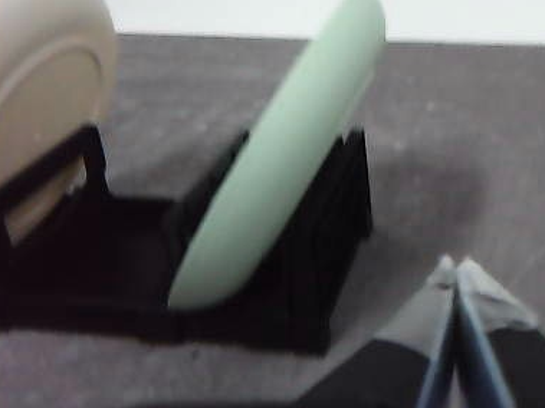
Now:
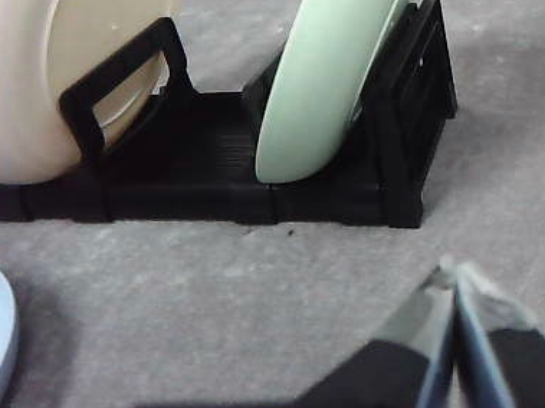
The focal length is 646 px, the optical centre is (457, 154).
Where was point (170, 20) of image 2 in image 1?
[94, 128]
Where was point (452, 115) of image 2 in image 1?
[366, 239]
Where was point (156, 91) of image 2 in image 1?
[69, 191]
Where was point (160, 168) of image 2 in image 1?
[64, 274]
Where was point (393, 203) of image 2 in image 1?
[301, 329]
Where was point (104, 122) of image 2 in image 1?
[13, 227]
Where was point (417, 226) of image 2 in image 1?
[323, 353]
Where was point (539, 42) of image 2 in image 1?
[455, 166]
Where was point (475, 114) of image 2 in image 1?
[389, 238]
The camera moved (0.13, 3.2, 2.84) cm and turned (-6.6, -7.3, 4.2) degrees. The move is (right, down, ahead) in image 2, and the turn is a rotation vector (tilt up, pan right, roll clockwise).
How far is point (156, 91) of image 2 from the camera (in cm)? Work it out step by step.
In image 1: (69, 191)
Lens distortion: small
Without the rotation = (69, 191) rotated by (6.6, 7.3, -4.2) degrees = (175, 140)
Parallax in y = 140 - 91 = 49 px
Pixels from centre = 140 - 154 = -14 px
Depth = (focal length * move down - pixels from centre * move ahead) / parallax = (646 * 3.2 - (-14) * 2.84) / 49 = (2067.2 - (-39.76)) / 49 = 2106.96 / 49 = 43.0 cm
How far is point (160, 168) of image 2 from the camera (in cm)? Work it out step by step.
In image 1: (64, 274)
Lens distortion: small
Without the rotation = (64, 274) rotated by (6.6, 7.3, -4.2) degrees = (181, 216)
Parallax in y = 216 - 168 = 48 px
Pixels from centre = 216 - 154 = 62 px
Depth = (focal length * move down - pixels from centre * move ahead) / parallax = (646 * 3.2 - 62 * 2.84) / 48 = (2067.2 - 176.08) / 48 = 1891.12 / 48 = 39.4 cm
